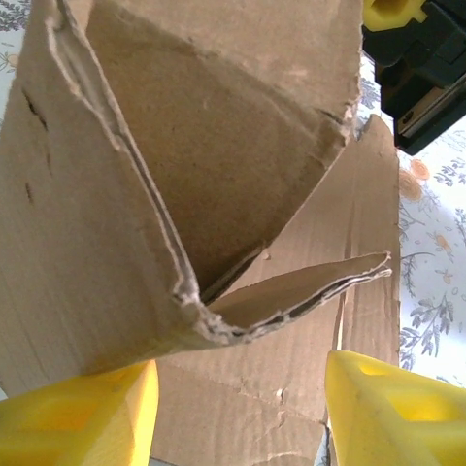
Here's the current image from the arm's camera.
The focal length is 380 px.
Operator: As the gripper's camera sees it, which way, up or down, to aim at the cardboard at (239, 405)?
Robot: down
Operator: With 4 cm more along my pointing direction, would I still be short of the cardboard at (239, 405)?
Robot: yes
